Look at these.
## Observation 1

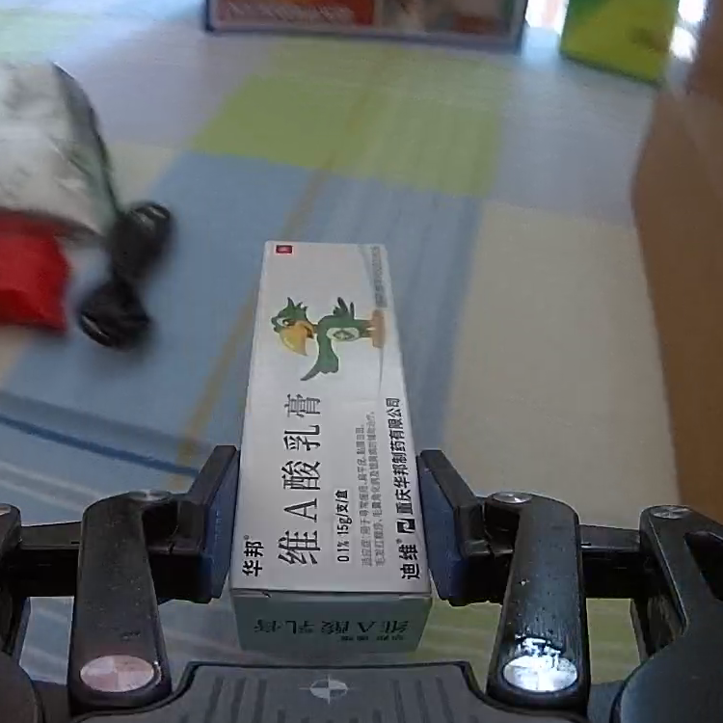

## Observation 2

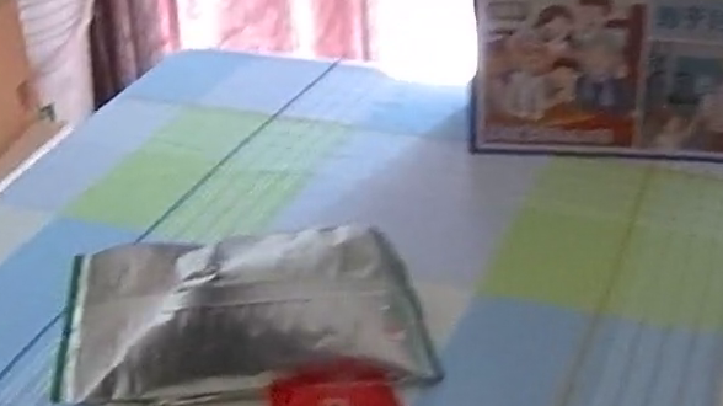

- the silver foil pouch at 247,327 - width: 0.079 m
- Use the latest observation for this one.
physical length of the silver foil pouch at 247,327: 0.187 m
